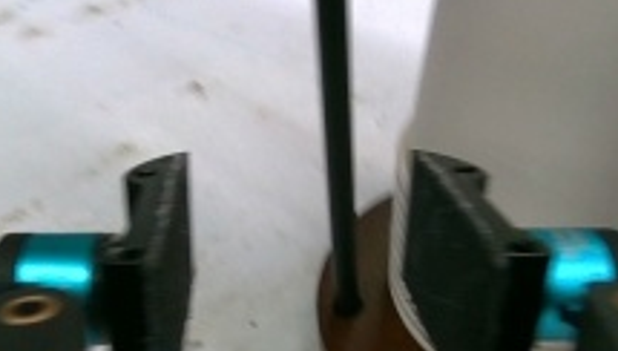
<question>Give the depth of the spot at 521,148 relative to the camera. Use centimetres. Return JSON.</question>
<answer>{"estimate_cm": 11.4}</answer>
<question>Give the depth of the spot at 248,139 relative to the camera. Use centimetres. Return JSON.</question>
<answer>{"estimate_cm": 25.4}</answer>
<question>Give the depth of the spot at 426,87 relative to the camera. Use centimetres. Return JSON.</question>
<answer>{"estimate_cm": 13.0}</answer>
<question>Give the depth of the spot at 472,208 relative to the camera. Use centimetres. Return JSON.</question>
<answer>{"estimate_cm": 8.8}</answer>
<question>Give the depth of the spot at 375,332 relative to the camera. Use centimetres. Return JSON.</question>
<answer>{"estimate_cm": 16.3}</answer>
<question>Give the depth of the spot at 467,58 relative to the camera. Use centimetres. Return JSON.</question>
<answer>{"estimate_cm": 11.5}</answer>
